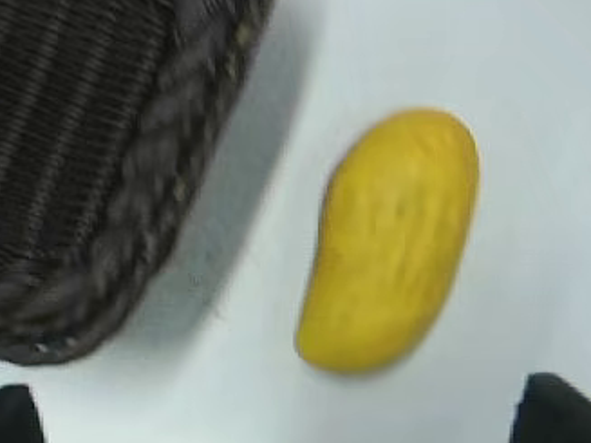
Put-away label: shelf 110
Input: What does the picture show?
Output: A yellow, mango-like fruit lies on a white surface next to a dark woven basket or tray, with dark gripper tips at the bottom corners.
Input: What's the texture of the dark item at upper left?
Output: Woven, with a braided rim
Input: Between the orange-yellow mango-like fruit at column 389, row 239 and the point at column 149, row 22, what's the distance? [cm]
Output: about 13.3 cm
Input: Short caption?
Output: Yellow fruit beside a dark basket
Input: Check: the point at column 588, row 42 nearer than 20 cm to camera?
Output: no
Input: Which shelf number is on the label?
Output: 110
